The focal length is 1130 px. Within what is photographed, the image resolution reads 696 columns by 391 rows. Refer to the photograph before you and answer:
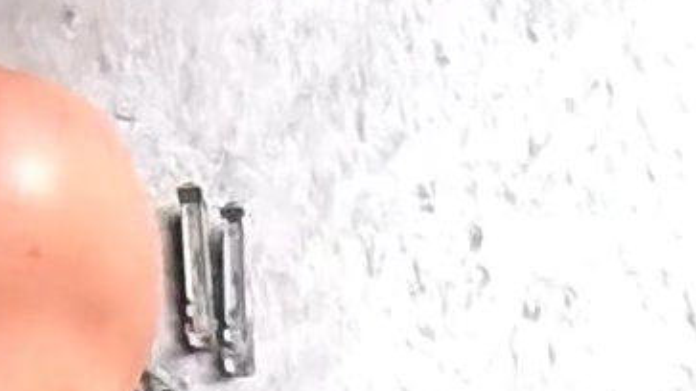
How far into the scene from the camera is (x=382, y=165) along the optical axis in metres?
0.993

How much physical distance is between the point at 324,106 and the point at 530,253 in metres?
0.237

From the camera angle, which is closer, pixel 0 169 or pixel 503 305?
pixel 0 169

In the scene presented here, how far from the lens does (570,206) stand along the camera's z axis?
3.199ft

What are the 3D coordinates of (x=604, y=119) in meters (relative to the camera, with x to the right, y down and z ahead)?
(0.233, -0.069, 1.018)

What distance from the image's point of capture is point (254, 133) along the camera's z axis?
1.019 meters

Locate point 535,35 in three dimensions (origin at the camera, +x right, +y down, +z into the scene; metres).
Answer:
(0.183, -0.156, 1.094)

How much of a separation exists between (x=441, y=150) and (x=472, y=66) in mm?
98

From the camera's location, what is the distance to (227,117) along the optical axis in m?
1.030

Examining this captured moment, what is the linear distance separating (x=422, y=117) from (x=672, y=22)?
25.5 centimetres

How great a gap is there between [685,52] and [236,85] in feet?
1.367

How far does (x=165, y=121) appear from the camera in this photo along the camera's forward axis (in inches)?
41.24

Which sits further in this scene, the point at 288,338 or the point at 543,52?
the point at 543,52

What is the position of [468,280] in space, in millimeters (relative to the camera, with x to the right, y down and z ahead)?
(98, 69, 915)

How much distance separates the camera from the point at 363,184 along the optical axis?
976mm

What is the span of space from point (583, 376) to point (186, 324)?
1.019 feet

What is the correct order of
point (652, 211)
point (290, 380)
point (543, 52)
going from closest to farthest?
point (290, 380), point (652, 211), point (543, 52)

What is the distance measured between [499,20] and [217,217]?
1.212 feet

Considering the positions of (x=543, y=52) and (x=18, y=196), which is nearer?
(x=18, y=196)

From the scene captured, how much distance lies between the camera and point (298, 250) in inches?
36.44

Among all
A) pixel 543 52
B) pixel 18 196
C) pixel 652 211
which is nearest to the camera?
pixel 18 196

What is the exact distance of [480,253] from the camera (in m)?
0.924

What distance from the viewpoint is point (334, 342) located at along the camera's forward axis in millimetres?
878
